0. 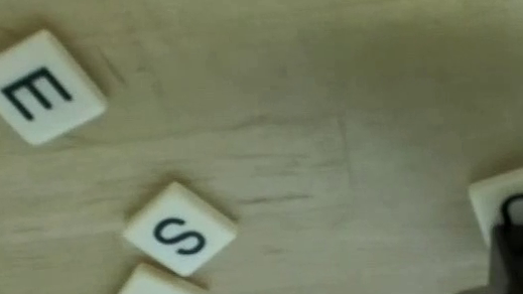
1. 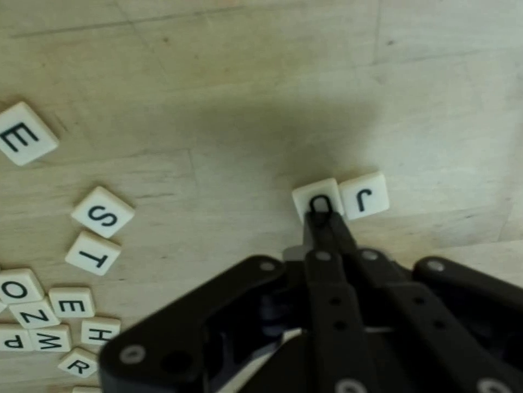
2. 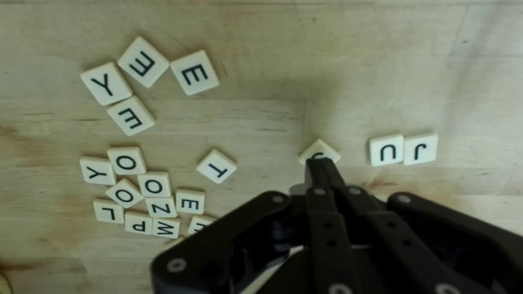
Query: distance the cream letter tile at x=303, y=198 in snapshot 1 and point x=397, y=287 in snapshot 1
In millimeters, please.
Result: 69 millimeters
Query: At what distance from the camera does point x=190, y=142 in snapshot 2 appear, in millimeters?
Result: 177 millimeters
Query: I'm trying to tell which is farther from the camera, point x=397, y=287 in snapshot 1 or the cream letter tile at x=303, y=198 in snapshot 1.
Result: the cream letter tile at x=303, y=198 in snapshot 1
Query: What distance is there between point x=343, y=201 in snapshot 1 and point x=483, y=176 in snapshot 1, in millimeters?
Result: 60 millimeters
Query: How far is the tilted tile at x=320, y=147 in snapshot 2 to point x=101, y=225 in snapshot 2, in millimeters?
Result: 169 millimeters
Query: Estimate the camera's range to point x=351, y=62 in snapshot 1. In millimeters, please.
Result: 137 millimeters
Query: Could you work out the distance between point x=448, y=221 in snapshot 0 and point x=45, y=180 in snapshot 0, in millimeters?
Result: 89 millimeters
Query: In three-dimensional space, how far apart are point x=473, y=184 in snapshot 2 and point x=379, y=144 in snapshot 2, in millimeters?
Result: 76 millimeters
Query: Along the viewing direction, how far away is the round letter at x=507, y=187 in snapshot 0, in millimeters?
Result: 158 millimeters
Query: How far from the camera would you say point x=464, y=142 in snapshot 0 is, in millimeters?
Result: 155 millimeters
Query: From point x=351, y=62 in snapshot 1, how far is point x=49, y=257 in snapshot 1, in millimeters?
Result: 152 millimeters
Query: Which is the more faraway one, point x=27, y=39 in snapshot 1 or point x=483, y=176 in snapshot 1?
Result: point x=483, y=176 in snapshot 1
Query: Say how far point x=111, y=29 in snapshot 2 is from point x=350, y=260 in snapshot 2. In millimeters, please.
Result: 142 millimeters
